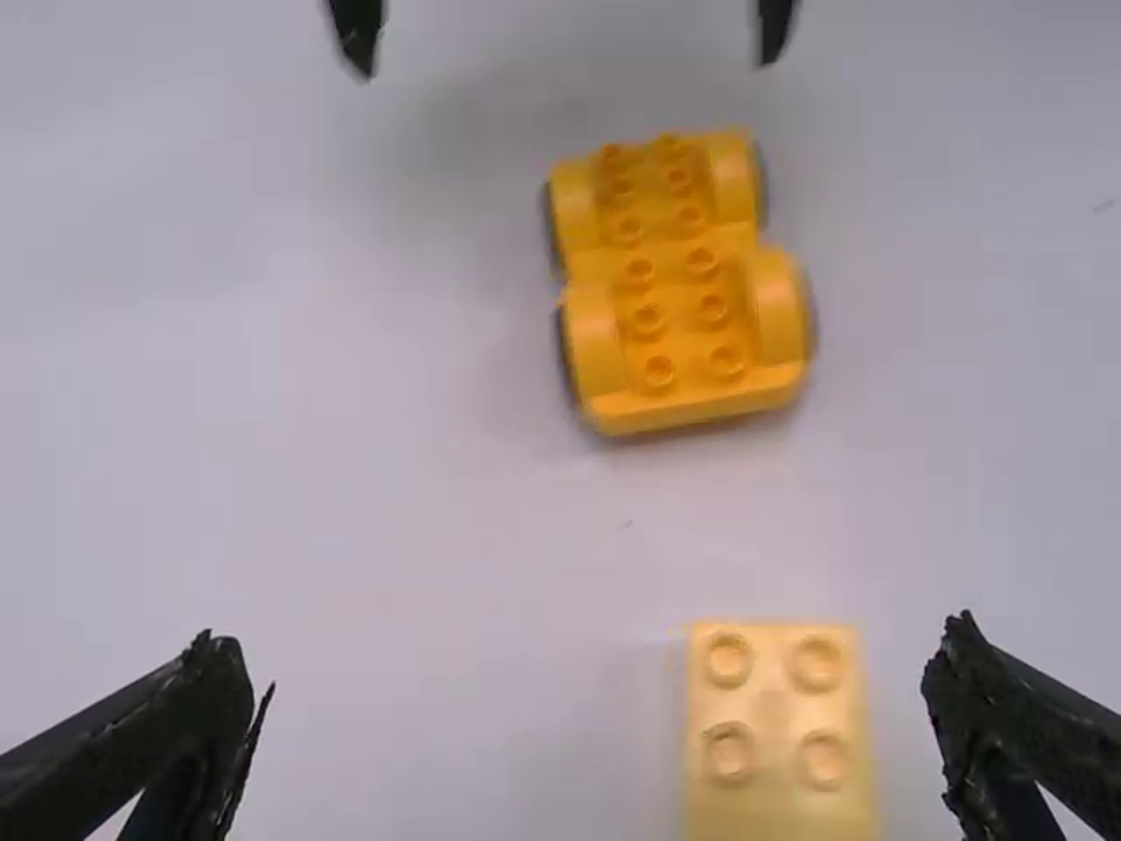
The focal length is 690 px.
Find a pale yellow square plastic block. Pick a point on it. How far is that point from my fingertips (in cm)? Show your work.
Where the fingertips would meet: at (578, 675), depth ≈ 9.5 cm
Pale yellow square plastic block: at (776, 740), depth ≈ 12.1 cm
Forward = object depth − fingertip depth = 12.1 − 9.5 = 2.6 cm
Right of the fingertips ≈ 3.5 cm
Down from the fingertips ≈ 2.1 cm
Straight-line distance = √(forward² + right² + down²) = √(2.6² + 3.5² + 2.1²) = 4.8 cm
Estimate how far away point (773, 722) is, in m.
0.122
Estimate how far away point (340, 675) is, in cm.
15.9
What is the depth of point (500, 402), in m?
0.192
